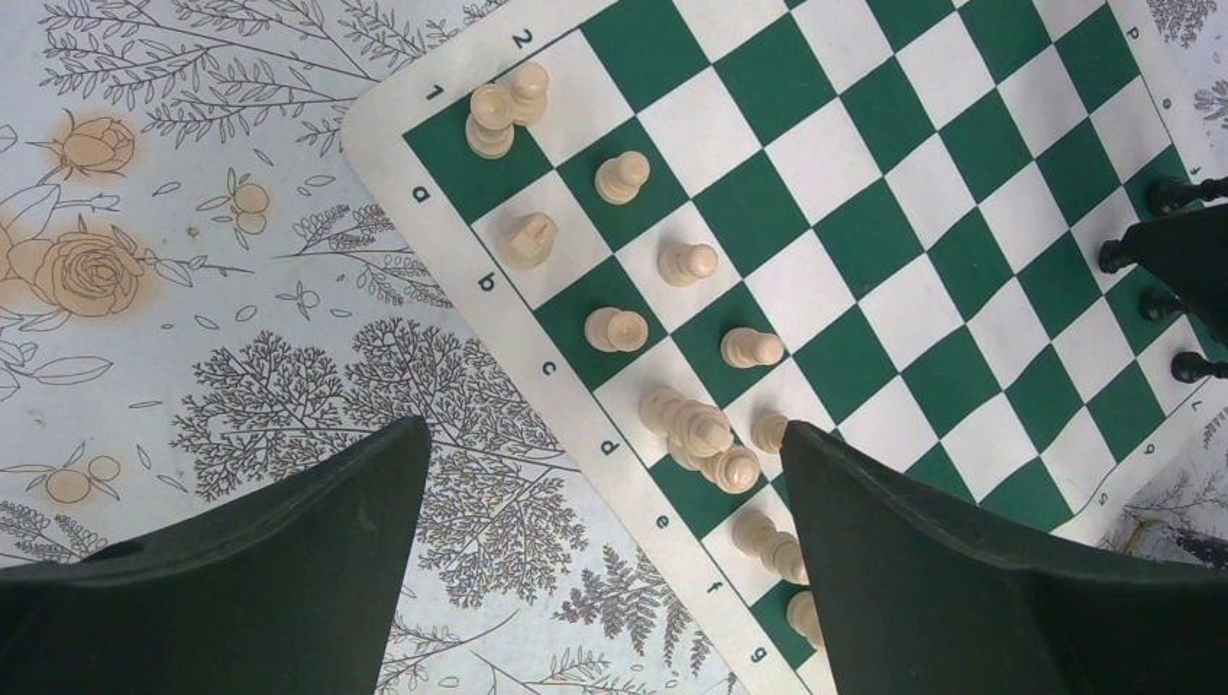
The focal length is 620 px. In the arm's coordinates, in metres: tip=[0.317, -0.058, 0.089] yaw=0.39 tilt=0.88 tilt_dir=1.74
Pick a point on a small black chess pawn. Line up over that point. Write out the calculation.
Small black chess pawn: at (1191, 368)
Spot straight below the gripper: (554, 400)
Error right in the picture: about 0.311 m
Error up in the picture: about 0.009 m
Picture right, in the arm's axes = (cos(yaw), sin(yaw)) = (cos(0.39), sin(0.39)) = (0.925, 0.380)
Picture up, in the arm's axes = (-sin(yaw), cos(yaw)) = (-0.380, 0.925)
Move = error right * picture right + error up * picture up = 0.311 * (0.925, 0.380) + 0.009 * (-0.380, 0.925) = (0.284, 0.127) m
Target = tip + move = (0.317, -0.058) + (0.284, 0.127) = (0.601, 0.069) m
Distance to move = sqrt(0.284^2 + 0.127^2) = 0.311 m
Already lined up (within 0.02 m)? 0.311 >= 0.02, so no
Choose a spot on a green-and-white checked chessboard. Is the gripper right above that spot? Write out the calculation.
Green-and-white checked chessboard: at (905, 148)
Spot straight below the gripper: (554, 400)
Error right in the picture: about 0.147 m
Error up in the picture: about 0.103 m
Picture right, in the arm's axes = (cos(yaw), sin(yaw)) = (cos(0.39), sin(0.39)) = (0.925, 0.380)
Picture up, in the arm's axes = (-sin(yaw), cos(yaw)) = (-0.380, 0.925)
Move = error right * picture right + error up * picture up = 0.147 * (0.925, 0.380) + 0.103 * (-0.380, 0.925) = (0.097, 0.151) m
Target = tip + move = (0.317, -0.058) + (0.097, 0.151) = (0.414, 0.093) m
Distance to move = sqrt(0.097^2 + 0.151^2) = 0.179 m
Lined up (within 0.02 m)? 0.179 >= 0.02, so no
